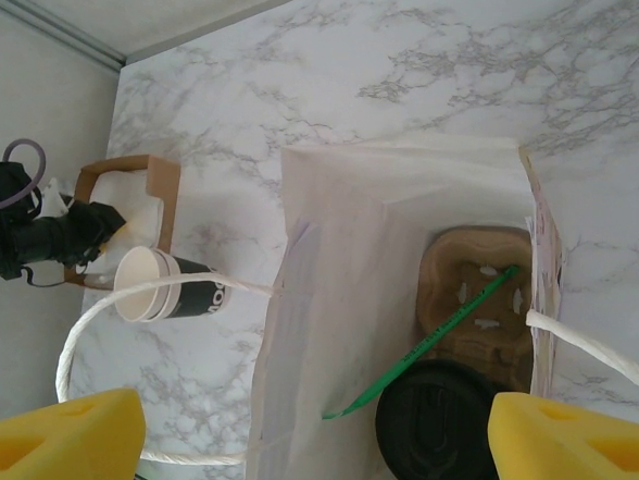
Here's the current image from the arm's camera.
A straight line from the brown cardboard carrier at pixel (455,265) to the takeout coffee at pixel (440,428) would be 6.7 in long.
The distance from the camera to the spot at pixel (249,348) comes out to 21.5 in.
The depth of the takeout coffee at pixel (440,428) is 10.6 in.
The image puts the spot at pixel (205,353) at a depth of 23.1 in.
The green stirrer at pixel (424,344) lies at roughly 12.3 in from the camera.
Relative to the camera, the white paper bag at pixel (341,254) sits at a depth of 10.8 in.
